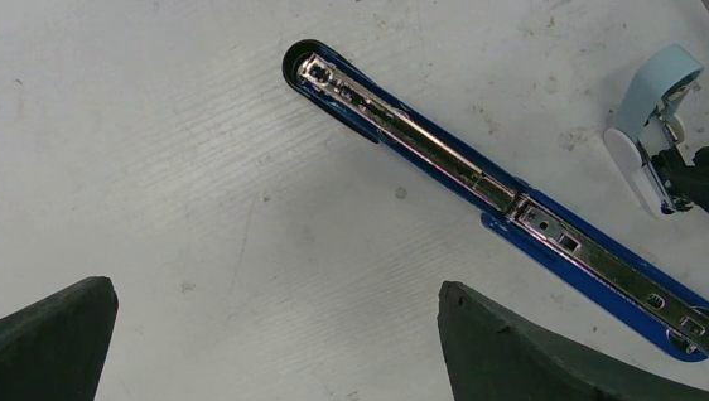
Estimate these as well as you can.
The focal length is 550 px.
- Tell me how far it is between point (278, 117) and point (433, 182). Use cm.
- 9.5 cm.
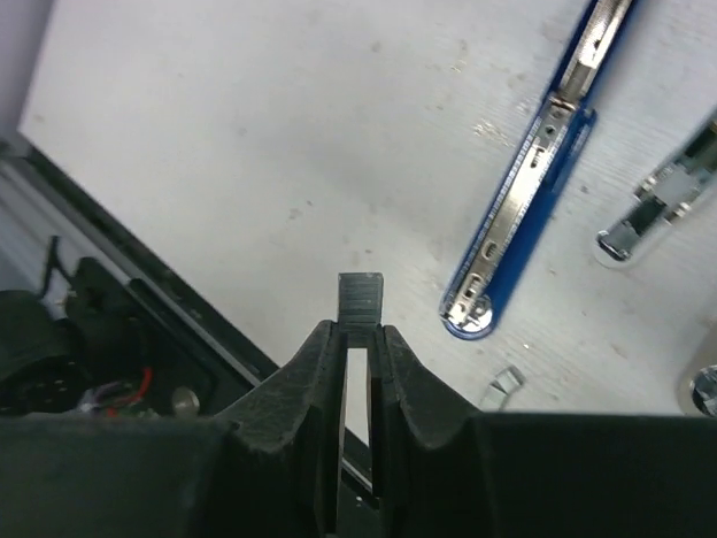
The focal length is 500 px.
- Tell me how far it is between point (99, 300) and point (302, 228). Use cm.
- 23.9 cm.
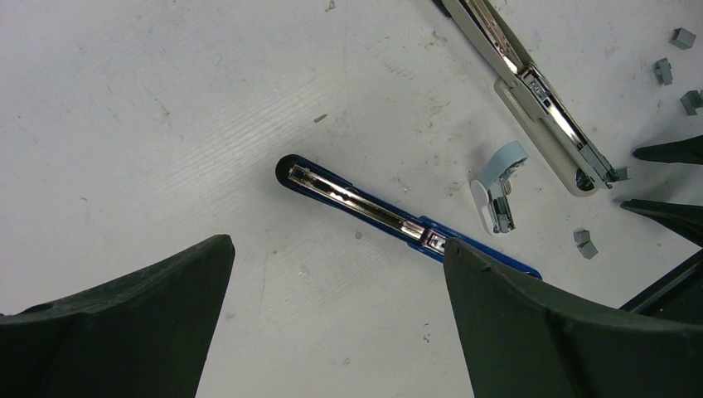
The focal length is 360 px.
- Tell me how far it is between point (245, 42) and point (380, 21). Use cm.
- 11.5 cm.
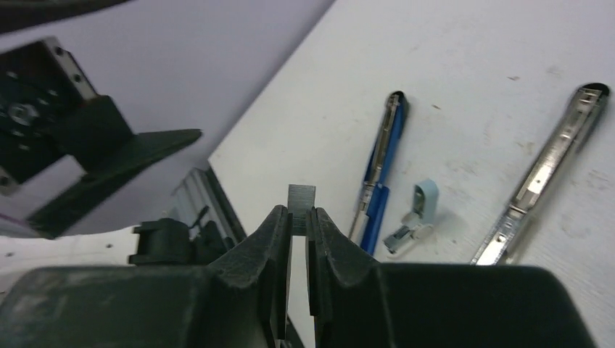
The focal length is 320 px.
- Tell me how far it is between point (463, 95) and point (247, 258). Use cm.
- 41.3 cm.
